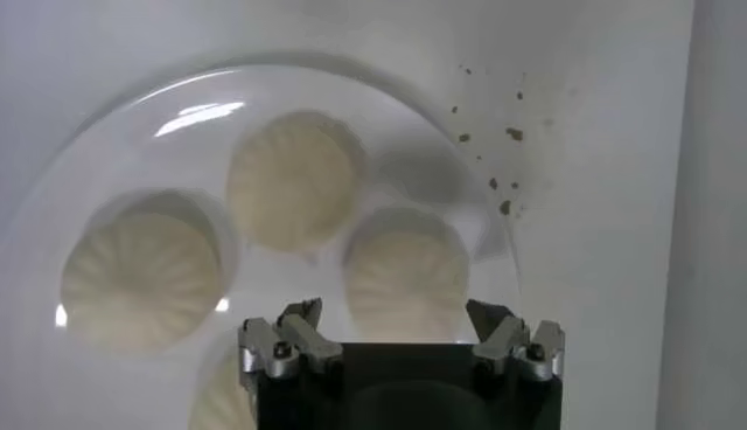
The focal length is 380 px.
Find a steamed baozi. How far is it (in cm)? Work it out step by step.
Pixel: (406, 274)
Edge pixels: (347, 286), (466, 286)
Size in the image = 466 - 347 = 119 px
Real size ≈ 8.5 cm
Distance = focal length · real size / size in the image = 380 · 8.5 / 119 = 27.1 cm
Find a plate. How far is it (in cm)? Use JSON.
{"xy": [69, 175], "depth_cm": 21.5}
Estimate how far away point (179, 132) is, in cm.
23.1
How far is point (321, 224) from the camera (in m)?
0.259
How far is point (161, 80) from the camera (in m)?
0.246
